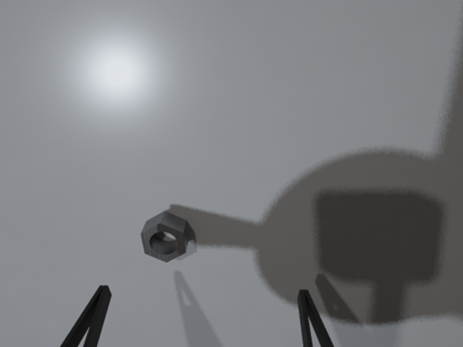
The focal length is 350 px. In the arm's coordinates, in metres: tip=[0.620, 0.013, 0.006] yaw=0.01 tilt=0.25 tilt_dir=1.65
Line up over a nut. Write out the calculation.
Nut: at (161, 245)
Going straight down, the gripper lands at: (213, 222)
Gap right in the picture ≈ -0.024 m
Gap up in the picture ≈ -0.011 m
Picture right, in the arm's axes = (cos(yaw), sin(yaw)) = (cos(0.01), sin(0.01)) = (1.000, 0.010)
Picture up, in the arm's axes = (-sin(yaw), cos(yaw)) = (-0.010, 1.000)
Move = gap right * picture right + gap up * picture up = -0.024 * (1.000, 0.010) + (-0.011) * (-0.010, 1.000) = (-0.024, -0.011) m
Target = tip + move = (0.620, 0.013) + (-0.024, -0.011) = (0.596, 0.002) m
Distance to move = sqrt((-0.024)^2 + (-0.011)^2) = 0.026 m
Lined up before moving (within 0.02 m)? 0.026 >= 0.02, so no
